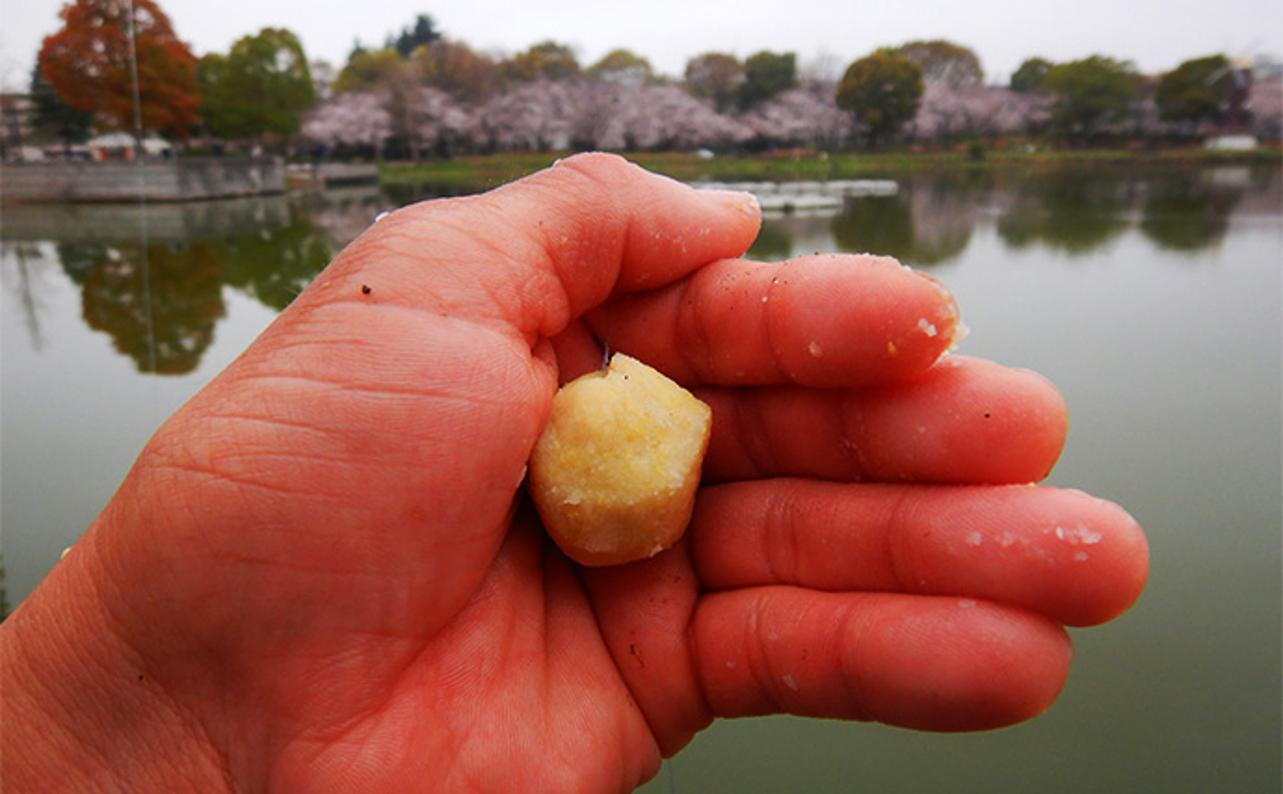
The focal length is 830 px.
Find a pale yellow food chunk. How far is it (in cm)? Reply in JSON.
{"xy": [620, 463], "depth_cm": 12.5}
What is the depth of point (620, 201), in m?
0.130
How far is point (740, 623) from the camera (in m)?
0.129
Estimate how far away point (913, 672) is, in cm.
11.3
